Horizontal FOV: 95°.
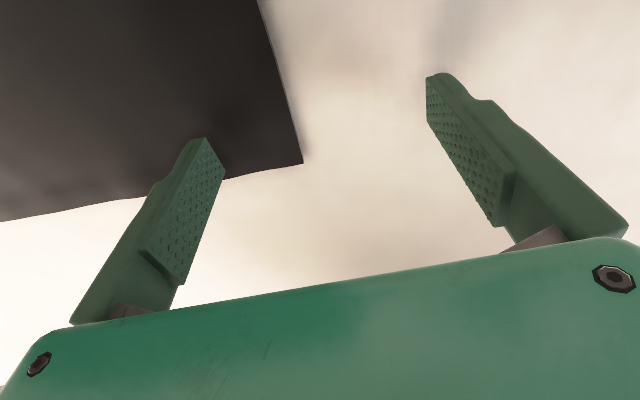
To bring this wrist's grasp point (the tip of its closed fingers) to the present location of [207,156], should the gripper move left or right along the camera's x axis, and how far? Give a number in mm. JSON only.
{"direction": "left", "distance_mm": 51}

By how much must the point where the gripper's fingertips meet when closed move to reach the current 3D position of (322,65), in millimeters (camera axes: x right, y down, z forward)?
(4, -30, -3)

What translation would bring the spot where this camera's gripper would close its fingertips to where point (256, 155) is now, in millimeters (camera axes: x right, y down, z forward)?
(-34, 9, 25)

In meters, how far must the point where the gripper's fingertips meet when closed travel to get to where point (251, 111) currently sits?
0.035

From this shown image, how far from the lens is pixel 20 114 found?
0.475ft

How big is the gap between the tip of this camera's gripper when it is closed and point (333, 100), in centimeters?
2.2

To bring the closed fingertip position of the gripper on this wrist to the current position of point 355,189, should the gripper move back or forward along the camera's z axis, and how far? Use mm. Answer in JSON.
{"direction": "forward", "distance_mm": 53}

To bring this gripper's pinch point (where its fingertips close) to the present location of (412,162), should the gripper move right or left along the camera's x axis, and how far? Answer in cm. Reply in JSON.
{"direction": "right", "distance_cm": 6.0}

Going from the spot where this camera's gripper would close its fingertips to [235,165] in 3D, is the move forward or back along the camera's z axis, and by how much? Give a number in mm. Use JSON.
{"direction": "forward", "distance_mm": 28}

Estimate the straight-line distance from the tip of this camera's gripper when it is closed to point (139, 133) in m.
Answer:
0.094

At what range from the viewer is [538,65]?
0.473ft

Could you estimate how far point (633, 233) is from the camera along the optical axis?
24.4 cm

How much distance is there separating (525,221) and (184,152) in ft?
0.434

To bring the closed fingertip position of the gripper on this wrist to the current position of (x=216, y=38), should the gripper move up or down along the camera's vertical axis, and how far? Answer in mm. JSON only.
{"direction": "up", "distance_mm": 35}

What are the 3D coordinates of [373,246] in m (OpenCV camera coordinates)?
(0.044, 0.038, 0.239)

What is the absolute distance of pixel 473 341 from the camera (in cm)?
3.8

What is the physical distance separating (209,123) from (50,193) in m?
0.115

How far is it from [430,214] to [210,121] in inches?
6.32

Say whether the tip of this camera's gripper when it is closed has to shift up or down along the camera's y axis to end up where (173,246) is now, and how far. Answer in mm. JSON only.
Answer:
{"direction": "down", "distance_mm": 51}

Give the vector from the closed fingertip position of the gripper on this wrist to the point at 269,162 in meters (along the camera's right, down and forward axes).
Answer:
(-0.027, 0.012, 0.028)
